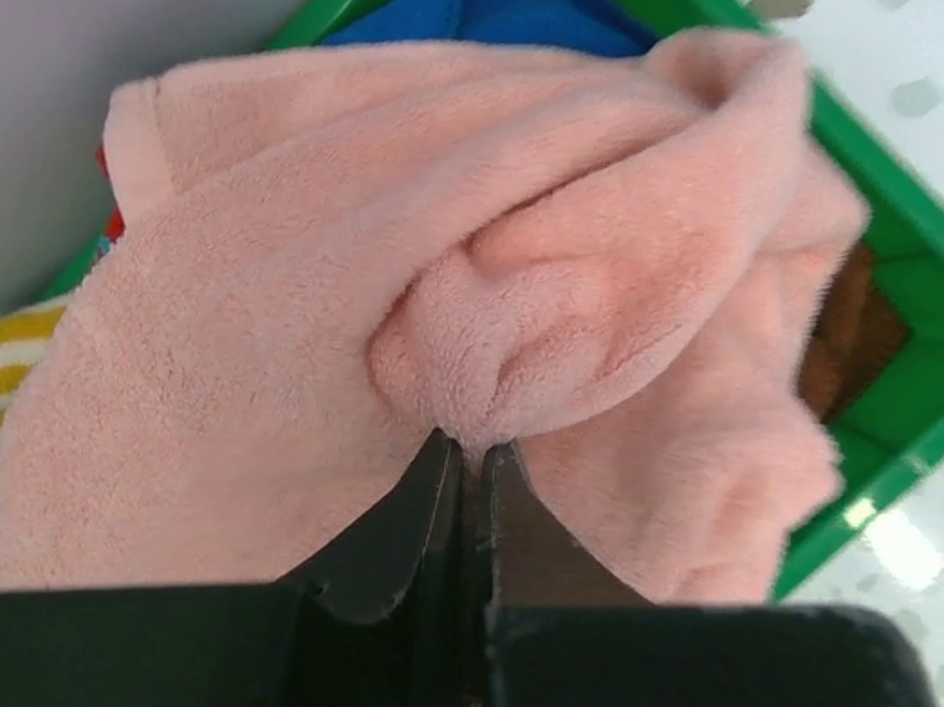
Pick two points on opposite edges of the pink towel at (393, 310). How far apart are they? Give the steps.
True size ≈ 19.2 cm
Edge pixels: (71, 305), (811, 318)
Size in pixels = √((811 − 71)² + (318 − 305)²) = 740 px
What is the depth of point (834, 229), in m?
0.187
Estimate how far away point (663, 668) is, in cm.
3.1
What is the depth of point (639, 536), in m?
0.149
